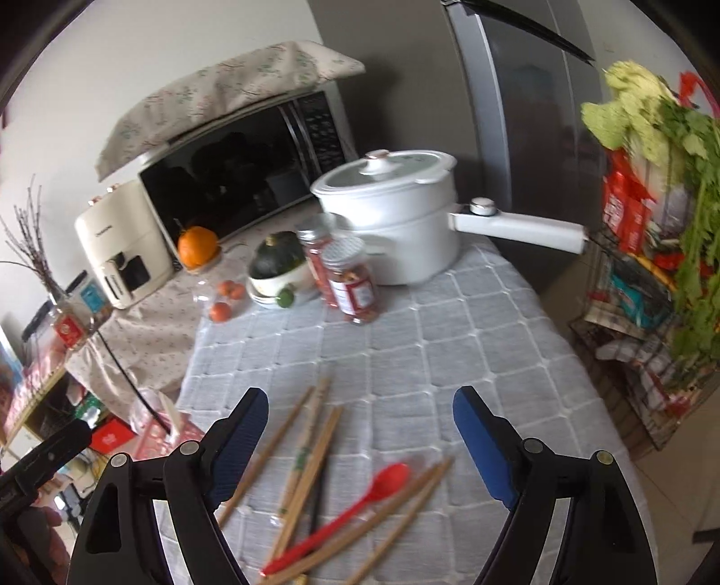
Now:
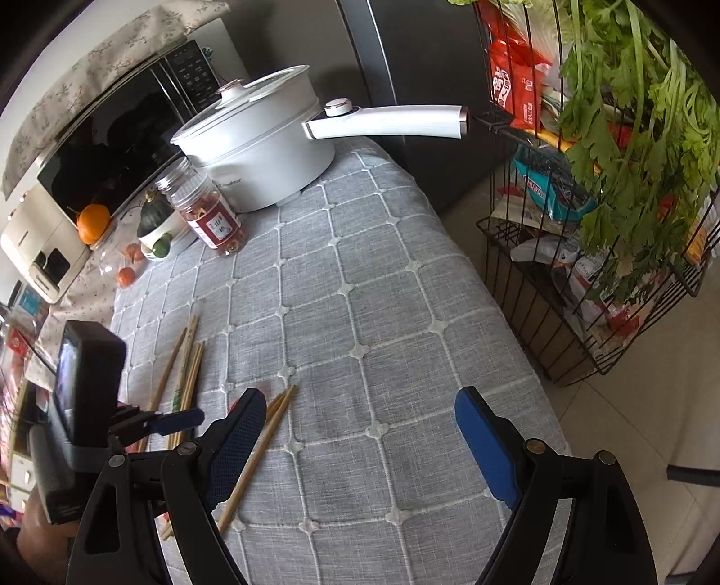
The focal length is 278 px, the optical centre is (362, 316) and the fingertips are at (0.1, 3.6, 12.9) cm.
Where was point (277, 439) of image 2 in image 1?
[430, 504]
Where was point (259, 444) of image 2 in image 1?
[411, 508]
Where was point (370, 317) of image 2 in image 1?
[513, 403]
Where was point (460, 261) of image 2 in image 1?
[576, 361]
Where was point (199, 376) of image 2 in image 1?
[334, 439]
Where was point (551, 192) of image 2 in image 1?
[640, 305]
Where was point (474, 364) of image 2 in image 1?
[590, 440]
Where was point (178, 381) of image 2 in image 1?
[305, 440]
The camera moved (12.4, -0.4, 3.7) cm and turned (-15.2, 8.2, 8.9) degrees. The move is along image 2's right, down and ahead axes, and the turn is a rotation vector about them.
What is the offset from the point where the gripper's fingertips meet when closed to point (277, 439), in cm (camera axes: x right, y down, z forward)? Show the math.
Match in image 1: (430, 504)
Lens distortion: too large to triangulate
Estimated depth: about 21.5 cm
Right of the camera: about -7.3 cm
Down from the camera: about 10.5 cm
Offset = (right, down, depth) - fingertips = (-7.3, 10.5, 21.5) - (0.1, 3.6, 12.9) = (-7.4, 6.9, 8.6) cm
Between the fingers? no
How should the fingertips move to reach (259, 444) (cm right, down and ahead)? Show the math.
Match in image 1: (411, 508)
Lens distortion: too large to triangulate
Estimated depth: about 21.4 cm
Right of the camera: about -9.0 cm
Down from the camera: about 11.2 cm
Offset = (right, down, depth) - fingertips = (-9.0, 11.2, 21.4) - (0.1, 3.6, 12.9) = (-9.1, 7.6, 8.5) cm
Between the fingers? no
